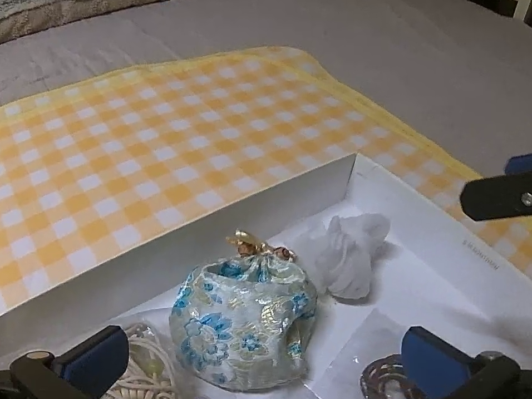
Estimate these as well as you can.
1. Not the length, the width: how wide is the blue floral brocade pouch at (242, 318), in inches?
approximately 3.3 in
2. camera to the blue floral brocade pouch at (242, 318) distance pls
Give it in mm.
approximately 225 mm
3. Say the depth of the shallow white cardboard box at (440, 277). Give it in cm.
approximately 31.1 cm
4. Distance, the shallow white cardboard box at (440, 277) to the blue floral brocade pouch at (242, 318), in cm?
approximately 17.5 cm
